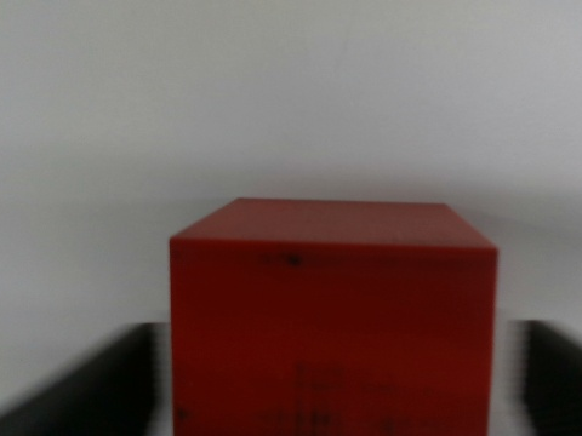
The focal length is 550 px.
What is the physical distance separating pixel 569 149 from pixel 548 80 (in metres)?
0.02

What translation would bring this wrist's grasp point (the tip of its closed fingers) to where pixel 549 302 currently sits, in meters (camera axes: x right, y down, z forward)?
(0.047, -0.013, 0.005)

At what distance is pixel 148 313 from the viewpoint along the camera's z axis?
0.424 feet

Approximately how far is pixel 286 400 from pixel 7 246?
7.9cm

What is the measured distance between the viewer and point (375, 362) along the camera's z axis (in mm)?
88

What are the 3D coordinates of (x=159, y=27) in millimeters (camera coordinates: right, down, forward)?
(-29, -42, 122)

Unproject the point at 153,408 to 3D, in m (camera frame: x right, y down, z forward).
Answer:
(-0.027, 0.038, 0.110)

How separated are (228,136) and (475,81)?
2.20 inches

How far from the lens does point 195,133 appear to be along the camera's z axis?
12.4 cm

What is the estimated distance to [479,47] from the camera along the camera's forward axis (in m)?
0.12

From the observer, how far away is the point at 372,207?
117mm

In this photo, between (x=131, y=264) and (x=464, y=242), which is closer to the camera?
(x=464, y=242)

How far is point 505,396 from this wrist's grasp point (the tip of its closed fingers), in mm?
40

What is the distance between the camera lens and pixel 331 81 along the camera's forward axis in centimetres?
12.1

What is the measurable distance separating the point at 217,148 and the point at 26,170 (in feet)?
0.14

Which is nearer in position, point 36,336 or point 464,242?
point 464,242

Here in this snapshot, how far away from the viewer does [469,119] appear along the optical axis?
0.394 feet

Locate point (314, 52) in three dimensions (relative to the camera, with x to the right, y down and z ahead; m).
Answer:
(0.005, -0.036, 0.121)

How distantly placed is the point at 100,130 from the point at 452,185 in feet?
0.26

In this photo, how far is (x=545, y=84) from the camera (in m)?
0.12

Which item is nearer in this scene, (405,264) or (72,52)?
(405,264)

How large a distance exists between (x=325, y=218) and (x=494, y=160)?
0.144 feet

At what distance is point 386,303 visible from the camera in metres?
0.09

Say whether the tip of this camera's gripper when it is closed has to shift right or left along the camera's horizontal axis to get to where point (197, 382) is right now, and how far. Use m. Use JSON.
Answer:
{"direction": "left", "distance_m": 0.028}
